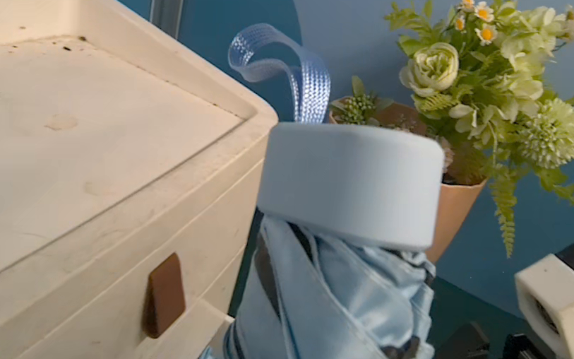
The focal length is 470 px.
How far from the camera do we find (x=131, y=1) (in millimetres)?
707

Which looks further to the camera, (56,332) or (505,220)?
(505,220)

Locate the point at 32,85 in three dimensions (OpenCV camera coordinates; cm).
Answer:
(-14.4, -5.1, 28.0)

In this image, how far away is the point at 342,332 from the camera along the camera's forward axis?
0.095 metres

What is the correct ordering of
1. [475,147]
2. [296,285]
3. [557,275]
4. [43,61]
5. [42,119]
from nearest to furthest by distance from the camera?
[296,285]
[557,275]
[42,119]
[43,61]
[475,147]

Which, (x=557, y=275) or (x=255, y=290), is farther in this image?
(x=557, y=275)

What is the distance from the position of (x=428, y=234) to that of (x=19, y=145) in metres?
0.204

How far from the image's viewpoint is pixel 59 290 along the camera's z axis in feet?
0.576

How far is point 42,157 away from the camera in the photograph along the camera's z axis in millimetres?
229

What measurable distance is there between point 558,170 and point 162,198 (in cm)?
43.7

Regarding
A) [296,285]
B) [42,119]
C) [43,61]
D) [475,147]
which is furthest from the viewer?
[475,147]

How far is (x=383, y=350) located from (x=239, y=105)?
24.3 cm

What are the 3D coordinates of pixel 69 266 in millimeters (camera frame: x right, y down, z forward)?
(-78, 29, 182)

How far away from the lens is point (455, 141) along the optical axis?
0.497m

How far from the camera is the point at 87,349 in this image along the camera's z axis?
0.209 metres

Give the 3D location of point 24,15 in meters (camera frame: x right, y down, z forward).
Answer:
(-0.172, -0.102, 0.320)

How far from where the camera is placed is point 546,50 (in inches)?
17.75

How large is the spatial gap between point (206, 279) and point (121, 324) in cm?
8.2

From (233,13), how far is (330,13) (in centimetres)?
15.8

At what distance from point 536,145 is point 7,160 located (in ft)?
1.421

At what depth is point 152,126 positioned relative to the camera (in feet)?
0.915

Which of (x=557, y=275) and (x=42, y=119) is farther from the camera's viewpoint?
(x=42, y=119)

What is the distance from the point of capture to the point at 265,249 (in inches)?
4.27
